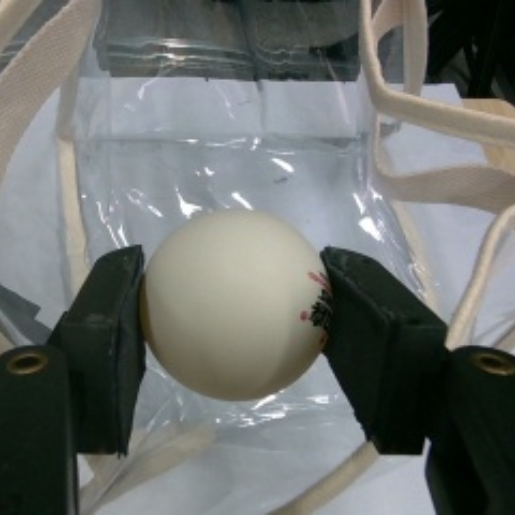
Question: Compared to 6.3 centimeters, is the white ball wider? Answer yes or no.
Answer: No

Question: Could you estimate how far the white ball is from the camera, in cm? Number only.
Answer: 8.4

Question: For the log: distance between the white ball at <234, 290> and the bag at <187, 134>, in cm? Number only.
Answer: 27.6

